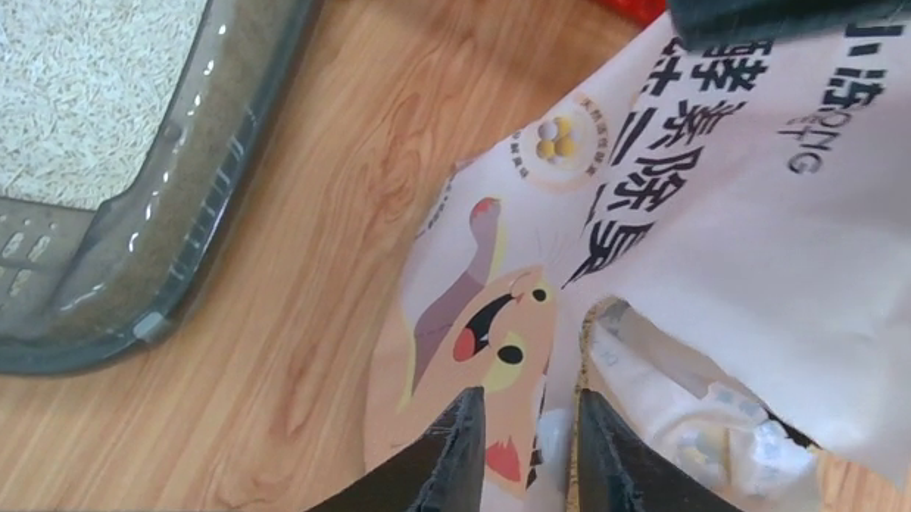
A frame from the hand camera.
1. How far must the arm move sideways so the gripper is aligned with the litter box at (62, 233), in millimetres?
left by 197 millimetres
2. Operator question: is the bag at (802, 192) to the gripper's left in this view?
no
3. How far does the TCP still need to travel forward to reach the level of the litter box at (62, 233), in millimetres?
115 millimetres
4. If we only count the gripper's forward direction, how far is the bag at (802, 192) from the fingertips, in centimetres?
2.1 centimetres
